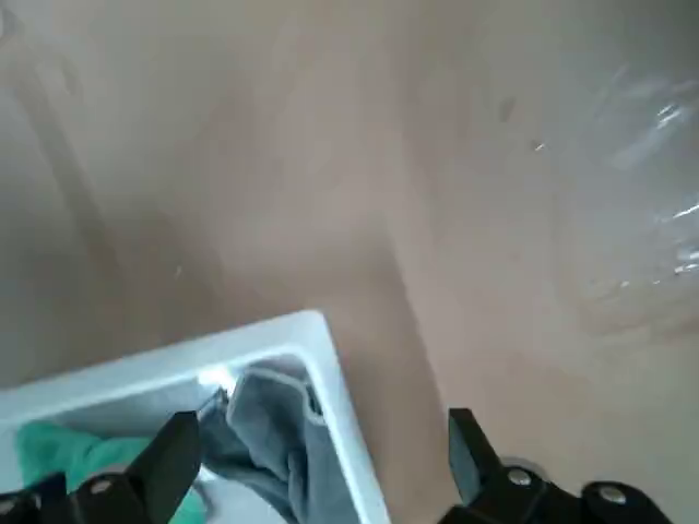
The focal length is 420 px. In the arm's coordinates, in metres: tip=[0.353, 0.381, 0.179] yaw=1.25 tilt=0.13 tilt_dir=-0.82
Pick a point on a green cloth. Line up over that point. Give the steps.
Green cloth: pixel (49, 448)
Going straight down, the gripper lands at: (354, 282)
Offset right in the image ≈ -0.246 m
Offset up in the image ≈ -0.130 m
Image right, in the arm's axes = (cos(yaw), sin(yaw)) = (cos(1.25), sin(1.25)) = (0.315, 0.949)
Image up, in the arm's axes = (-sin(yaw), cos(yaw)) = (-0.949, 0.315)
Move = offset right × image right + offset up × image up = -0.246 × (0.315, 0.949) + (-0.130) × (-0.949, 0.315) = (0.046, -0.274) m
Target = tip + move = (0.353, 0.381) + (0.046, -0.274) = (0.399, 0.107) m
Length of the move = √(0.046² + (-0.274)²) = 0.278 m
Lined up before the move (within 0.02 m)? 0.278 ≥ 0.02, so no
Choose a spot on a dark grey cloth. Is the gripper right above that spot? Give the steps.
Dark grey cloth: pixel (265, 437)
Going straight down, the gripper lands at: (354, 282)
Offset right in the image ≈ -0.067 m
Offset up in the image ≈ -0.115 m
Image right, in the arm's axes = (cos(yaw), sin(yaw)) = (cos(1.25), sin(1.25)) = (0.315, 0.949)
Image up, in the arm's axes = (-sin(yaw), cos(yaw)) = (-0.949, 0.315)
Move = offset right × image right + offset up × image up = -0.067 × (0.315, 0.949) + (-0.115) × (-0.949, 0.315) = (0.088, -0.100) m
Target = tip + move = (0.353, 0.381) + (0.088, -0.100) = (0.441, 0.281) m
Length of the move = √(0.088² + (-0.100)²) = 0.133 m
Lined up (within 0.02 m)? 0.133 ≥ 0.02, so no
